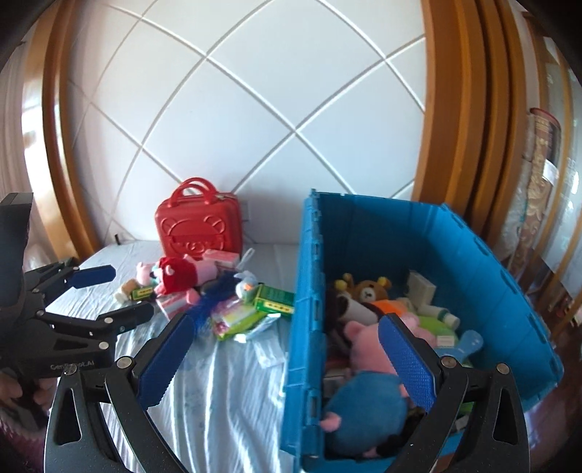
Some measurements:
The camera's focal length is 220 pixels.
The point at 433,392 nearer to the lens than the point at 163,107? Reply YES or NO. YES
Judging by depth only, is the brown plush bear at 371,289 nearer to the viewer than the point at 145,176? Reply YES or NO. YES
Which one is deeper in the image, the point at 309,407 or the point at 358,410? the point at 358,410
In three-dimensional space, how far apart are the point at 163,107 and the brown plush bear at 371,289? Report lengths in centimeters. 91.9 cm
